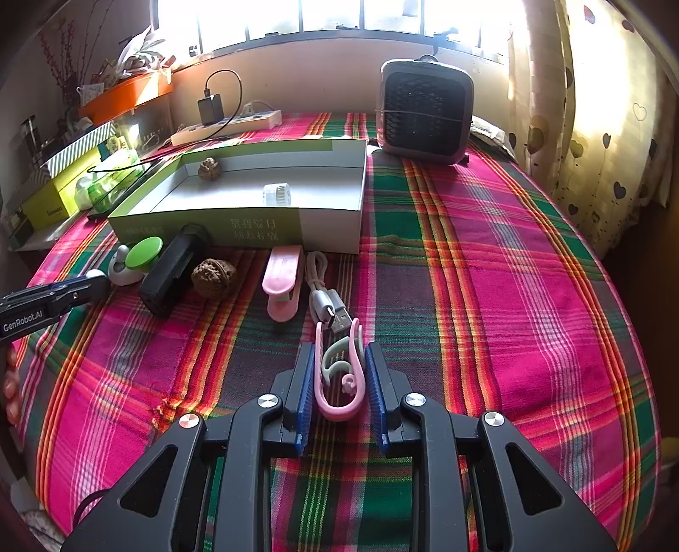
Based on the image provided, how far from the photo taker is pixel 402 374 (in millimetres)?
93

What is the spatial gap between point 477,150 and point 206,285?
451 millimetres

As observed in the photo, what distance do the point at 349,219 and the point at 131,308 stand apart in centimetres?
17.0

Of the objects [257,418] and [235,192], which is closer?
[257,418]

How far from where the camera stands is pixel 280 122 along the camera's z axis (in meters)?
0.452

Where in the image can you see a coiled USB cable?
[325,293]

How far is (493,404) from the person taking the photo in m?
0.104

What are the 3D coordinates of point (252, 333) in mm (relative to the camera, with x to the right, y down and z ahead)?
(-48, 27, 139)

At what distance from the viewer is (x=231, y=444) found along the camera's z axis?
5.7cm

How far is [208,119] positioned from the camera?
1.400 ft

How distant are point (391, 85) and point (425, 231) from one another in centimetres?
19.0

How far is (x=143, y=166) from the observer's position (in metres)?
0.356

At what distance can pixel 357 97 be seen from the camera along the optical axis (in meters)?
0.492

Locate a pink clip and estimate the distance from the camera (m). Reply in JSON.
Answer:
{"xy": [340, 382], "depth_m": 0.110}

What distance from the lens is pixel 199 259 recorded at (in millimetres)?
167

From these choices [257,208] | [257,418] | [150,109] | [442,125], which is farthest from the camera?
[150,109]

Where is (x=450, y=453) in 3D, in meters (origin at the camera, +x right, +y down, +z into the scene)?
(0.030, 0.044, 0.053)

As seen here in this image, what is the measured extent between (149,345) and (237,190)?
180 mm

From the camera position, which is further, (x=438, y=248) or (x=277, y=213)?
(x=438, y=248)
